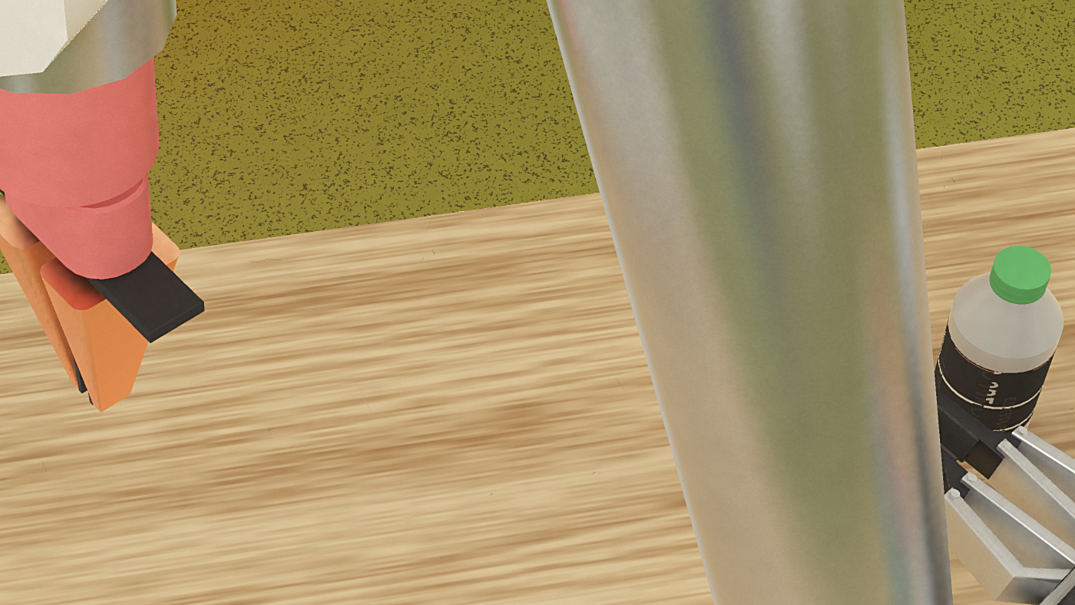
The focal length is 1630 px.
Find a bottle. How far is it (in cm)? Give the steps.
Location: (1001, 340)
Edges: (948, 317), (1053, 353)
Size in the image = √((1053 - 948)² + (353 - 317)²) = 111 px
Real size ≈ 5.9 cm
Distance = focal length · real size / size in the image = 1630 · 5.9 / 111 = 86.6 cm
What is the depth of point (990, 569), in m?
0.742
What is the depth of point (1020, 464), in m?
0.775
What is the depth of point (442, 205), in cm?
199.2
